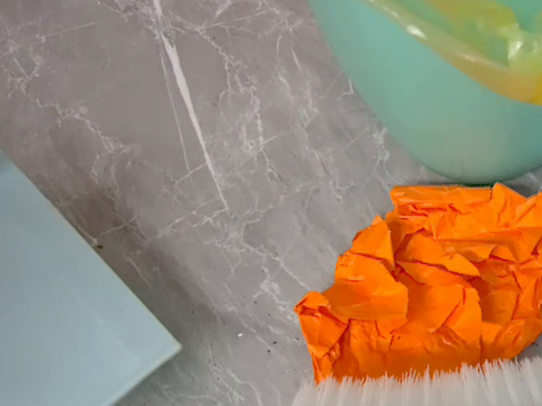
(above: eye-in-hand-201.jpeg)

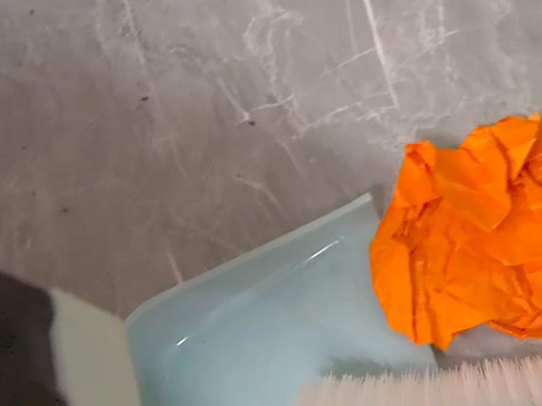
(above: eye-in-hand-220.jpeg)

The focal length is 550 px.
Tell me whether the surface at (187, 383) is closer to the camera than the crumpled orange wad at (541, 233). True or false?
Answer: false
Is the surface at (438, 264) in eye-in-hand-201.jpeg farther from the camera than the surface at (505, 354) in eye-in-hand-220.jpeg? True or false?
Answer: true
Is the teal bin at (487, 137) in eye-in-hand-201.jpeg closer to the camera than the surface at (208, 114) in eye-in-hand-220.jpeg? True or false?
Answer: true
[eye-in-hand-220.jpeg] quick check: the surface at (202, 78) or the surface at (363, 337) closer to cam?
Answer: the surface at (363, 337)
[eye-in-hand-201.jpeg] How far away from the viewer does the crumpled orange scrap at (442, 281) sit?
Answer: approx. 212 mm
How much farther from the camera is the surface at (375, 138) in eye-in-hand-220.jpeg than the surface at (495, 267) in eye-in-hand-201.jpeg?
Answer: 35 mm
